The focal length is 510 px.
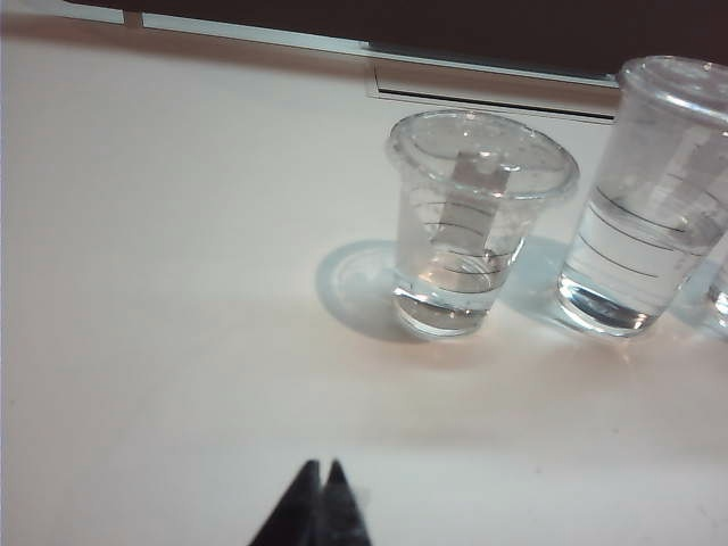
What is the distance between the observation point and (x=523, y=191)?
9.27 inches

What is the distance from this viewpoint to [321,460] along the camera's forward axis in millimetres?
231

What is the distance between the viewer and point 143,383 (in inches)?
9.79

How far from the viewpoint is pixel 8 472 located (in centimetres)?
20.7

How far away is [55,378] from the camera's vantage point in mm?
245

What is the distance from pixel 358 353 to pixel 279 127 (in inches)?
11.61

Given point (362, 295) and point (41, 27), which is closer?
point (362, 295)

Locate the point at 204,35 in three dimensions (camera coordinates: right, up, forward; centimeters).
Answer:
(-22.3, 31.4, 68.4)

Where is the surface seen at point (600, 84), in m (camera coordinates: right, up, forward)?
(0.331, 0.277, 0.759)

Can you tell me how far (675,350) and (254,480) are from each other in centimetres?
26.1

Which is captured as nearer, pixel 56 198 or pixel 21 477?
pixel 21 477

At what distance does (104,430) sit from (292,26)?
1.971ft

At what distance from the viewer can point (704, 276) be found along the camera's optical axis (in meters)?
0.394

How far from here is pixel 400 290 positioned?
0.994ft

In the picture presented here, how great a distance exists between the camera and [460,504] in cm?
22.3

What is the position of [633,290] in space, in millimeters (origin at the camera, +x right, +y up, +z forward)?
(150, -9, 299)

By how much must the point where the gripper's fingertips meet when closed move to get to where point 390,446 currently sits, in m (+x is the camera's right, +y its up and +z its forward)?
(0.017, -0.042, 0.146)

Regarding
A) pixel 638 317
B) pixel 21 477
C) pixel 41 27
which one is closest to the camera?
pixel 21 477

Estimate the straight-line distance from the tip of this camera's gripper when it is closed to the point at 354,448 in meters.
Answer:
0.148

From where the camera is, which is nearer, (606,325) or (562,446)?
(562,446)

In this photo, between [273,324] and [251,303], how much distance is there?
22 mm

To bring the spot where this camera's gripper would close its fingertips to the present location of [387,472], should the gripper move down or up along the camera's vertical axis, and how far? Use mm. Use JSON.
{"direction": "down", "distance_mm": 50}

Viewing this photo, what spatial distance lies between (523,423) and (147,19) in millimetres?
685

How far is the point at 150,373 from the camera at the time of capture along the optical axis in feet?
0.834

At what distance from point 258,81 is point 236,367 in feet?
1.376

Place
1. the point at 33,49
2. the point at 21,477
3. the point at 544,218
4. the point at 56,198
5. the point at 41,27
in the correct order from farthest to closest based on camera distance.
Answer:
the point at 41,27 → the point at 33,49 → the point at 544,218 → the point at 56,198 → the point at 21,477

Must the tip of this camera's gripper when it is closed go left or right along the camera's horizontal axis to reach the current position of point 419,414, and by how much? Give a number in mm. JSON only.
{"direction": "right", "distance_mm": 32}
